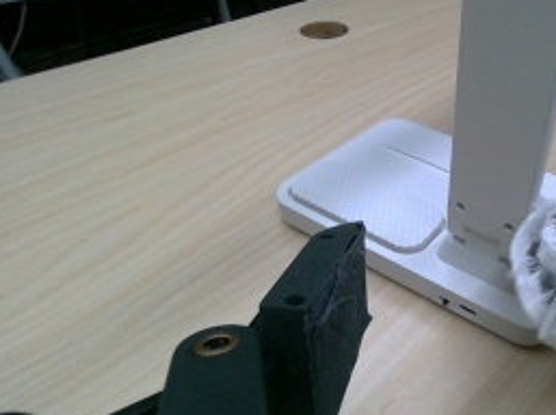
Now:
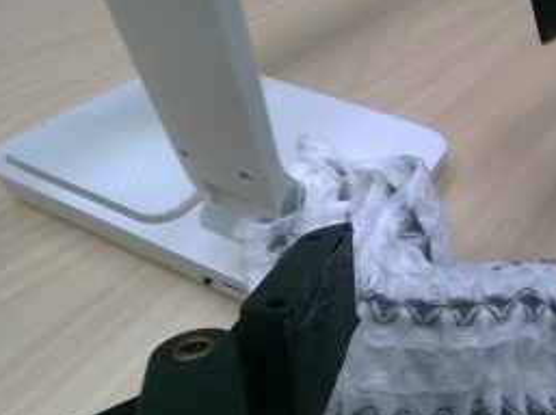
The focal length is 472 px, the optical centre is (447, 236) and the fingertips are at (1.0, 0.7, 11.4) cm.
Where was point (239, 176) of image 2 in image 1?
[504, 226]
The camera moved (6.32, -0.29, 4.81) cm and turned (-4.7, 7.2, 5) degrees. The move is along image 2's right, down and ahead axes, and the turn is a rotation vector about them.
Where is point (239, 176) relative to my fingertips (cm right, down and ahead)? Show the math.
Match in image 1: (504, 226)
Lens distortion: small
With the camera's turn undone = (504, 226) rotated by (4.7, -7.2, -5) degrees = (442, 185)
Disparity in x = 442 − 239 = 203 px
Pixels from centre = 442 − 447 = -5 px
Depth = (focal length × move right − pixels from centre × move ahead) ÷ disparity = (472 × 6.32 − (-5) × 4.81) ÷ 203 = (2983.04 − (-24.05)) ÷ 203 = 3007.09 ÷ 203 = 14.8 cm
Right of the camera = (x − centre x) × depth ÷ focal length = (239 − 447) × 14.8 ÷ 472 = -6.5 cm
Down from the camera = (y − centre y) × depth ÷ focal length = (176 − 236) × 14.8 ÷ 472 = -1.9 cm
Offset = (right, down, depth) − fingertips = (-6.5, -1.9, 14.8) − (1.0, 0.7, 11.4) = (-7.5, -2.6, 3.4) cm
Between the fingers? no
